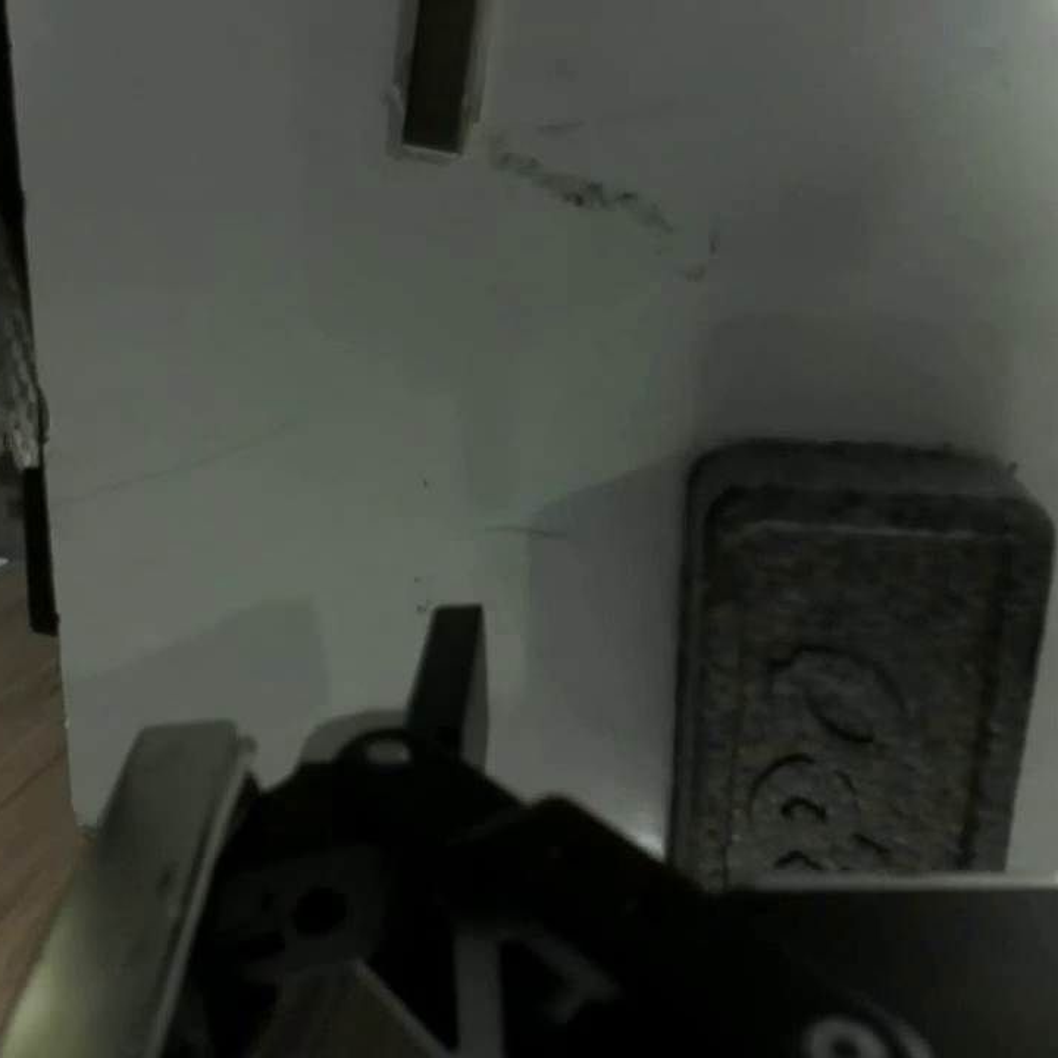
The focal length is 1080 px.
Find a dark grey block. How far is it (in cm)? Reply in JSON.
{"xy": [863, 660], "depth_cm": 17.0}
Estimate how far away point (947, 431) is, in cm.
17.7
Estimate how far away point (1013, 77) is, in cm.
16.3
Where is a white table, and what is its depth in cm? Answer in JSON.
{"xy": [240, 324], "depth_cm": 18.2}
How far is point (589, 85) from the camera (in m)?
0.168
